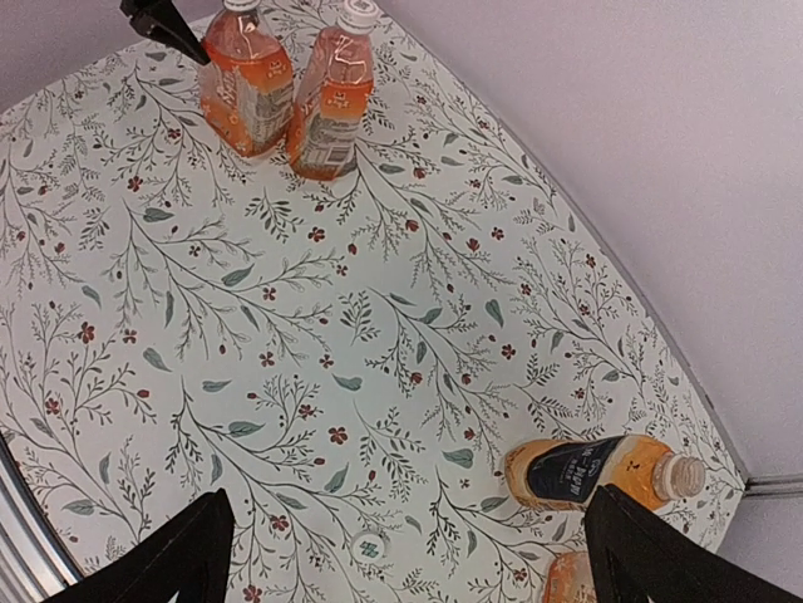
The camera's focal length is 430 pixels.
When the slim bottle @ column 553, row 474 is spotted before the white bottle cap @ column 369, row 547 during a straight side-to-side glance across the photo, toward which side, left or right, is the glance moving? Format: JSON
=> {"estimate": "left"}
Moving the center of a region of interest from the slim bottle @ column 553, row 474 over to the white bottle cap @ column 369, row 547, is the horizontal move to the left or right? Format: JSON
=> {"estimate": "left"}
